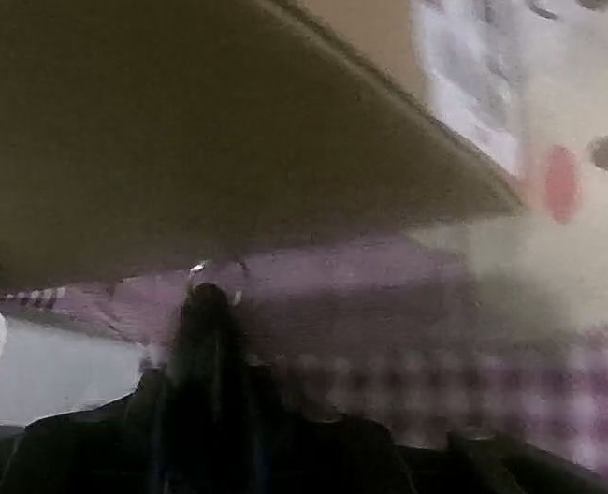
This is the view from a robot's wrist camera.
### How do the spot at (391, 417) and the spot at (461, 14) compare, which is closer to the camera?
the spot at (461, 14)

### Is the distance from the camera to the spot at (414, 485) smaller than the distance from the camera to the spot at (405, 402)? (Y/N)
Y

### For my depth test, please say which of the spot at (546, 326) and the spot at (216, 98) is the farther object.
the spot at (546, 326)

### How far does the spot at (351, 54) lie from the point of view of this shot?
~0.085m

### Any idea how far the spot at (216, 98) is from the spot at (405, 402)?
~0.080m

